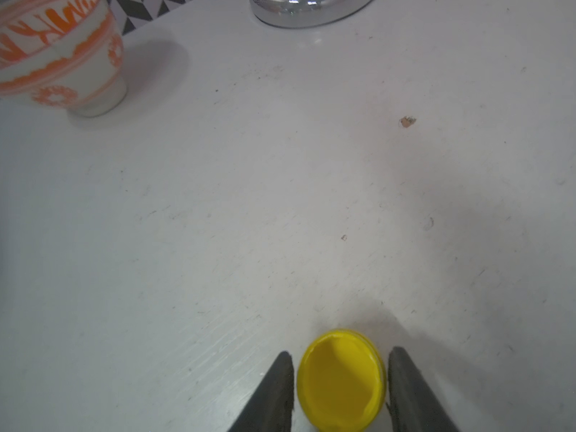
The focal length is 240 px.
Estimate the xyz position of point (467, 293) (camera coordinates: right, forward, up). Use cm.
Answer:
(9.2, 11.0, -3.7)

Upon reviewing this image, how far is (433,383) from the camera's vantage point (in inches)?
3.81

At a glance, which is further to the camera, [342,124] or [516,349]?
[342,124]

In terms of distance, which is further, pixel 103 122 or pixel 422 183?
pixel 103 122

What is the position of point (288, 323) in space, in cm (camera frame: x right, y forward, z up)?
(0.2, 12.7, -5.3)

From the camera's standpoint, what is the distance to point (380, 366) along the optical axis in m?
0.08

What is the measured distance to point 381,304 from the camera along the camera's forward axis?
0.12 metres

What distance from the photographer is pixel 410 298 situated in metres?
0.12

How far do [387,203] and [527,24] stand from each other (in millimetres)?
224

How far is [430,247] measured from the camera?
125 millimetres

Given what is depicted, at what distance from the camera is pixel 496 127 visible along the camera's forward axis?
151 mm

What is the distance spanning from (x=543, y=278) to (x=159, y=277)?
0.705 feet

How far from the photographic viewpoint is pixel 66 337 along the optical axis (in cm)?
15.6

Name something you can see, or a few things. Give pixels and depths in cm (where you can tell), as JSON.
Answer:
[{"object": "small yellow paint jar", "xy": [340, 382]}, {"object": "orange-patterned cup", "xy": [52, 56], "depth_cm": 19.6}]

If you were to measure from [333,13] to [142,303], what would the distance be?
0.948 feet

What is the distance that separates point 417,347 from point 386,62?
8.51 inches

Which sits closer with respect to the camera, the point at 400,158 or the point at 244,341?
the point at 244,341

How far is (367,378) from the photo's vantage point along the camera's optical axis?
0.257ft
